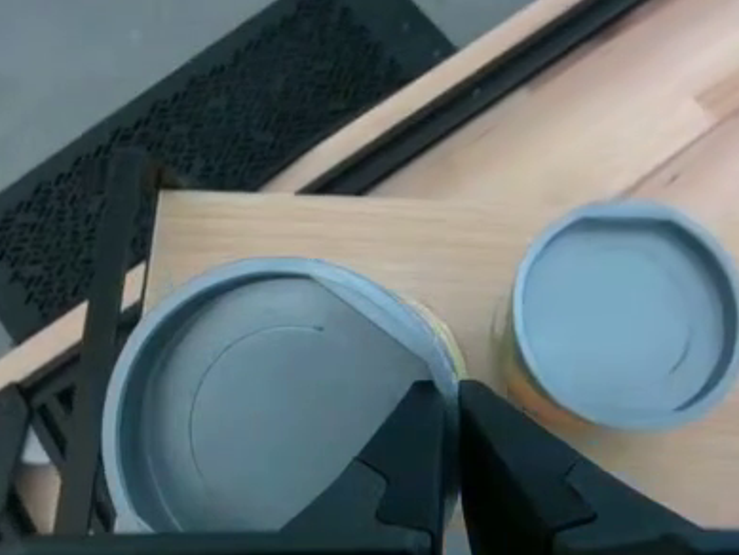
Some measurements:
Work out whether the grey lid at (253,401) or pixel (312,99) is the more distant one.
pixel (312,99)
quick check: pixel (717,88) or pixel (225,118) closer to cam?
pixel (717,88)
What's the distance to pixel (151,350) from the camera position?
117 mm
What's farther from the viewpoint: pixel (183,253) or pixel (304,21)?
pixel (304,21)
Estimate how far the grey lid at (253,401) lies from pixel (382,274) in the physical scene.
121 mm
